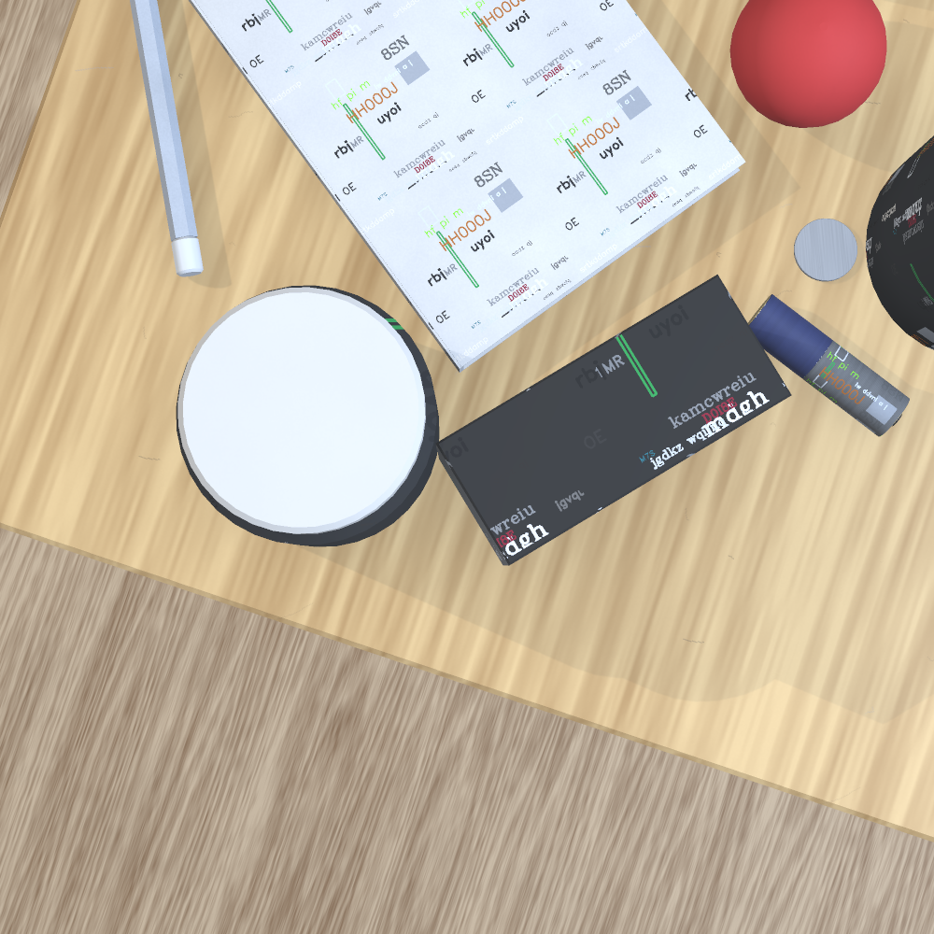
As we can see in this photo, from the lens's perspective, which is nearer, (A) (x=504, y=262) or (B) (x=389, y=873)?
(A) (x=504, y=262)

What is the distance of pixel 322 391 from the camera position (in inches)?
22.61

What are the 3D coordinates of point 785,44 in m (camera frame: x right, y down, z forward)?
(0.113, -0.150, 0.626)

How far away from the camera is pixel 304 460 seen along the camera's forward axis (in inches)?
22.56

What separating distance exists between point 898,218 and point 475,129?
0.521 feet

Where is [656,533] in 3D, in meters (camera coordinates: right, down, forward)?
(0.072, 0.025, 0.670)

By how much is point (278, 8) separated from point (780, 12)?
0.186 m

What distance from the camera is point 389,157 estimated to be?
0.662m

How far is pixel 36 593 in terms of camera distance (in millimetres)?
1304

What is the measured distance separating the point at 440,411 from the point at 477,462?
0.096 meters

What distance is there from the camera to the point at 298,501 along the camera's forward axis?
0.572 m

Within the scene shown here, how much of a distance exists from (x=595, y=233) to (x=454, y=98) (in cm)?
7.3

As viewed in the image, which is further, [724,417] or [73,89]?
[73,89]

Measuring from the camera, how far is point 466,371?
2.207 feet

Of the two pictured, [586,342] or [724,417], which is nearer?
[724,417]

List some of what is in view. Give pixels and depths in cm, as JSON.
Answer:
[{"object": "box", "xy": [611, 420], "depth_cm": 58.0}, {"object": "coin", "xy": [825, 249], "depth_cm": 67.3}]

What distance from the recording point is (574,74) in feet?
2.177

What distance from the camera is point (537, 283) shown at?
65.9 cm
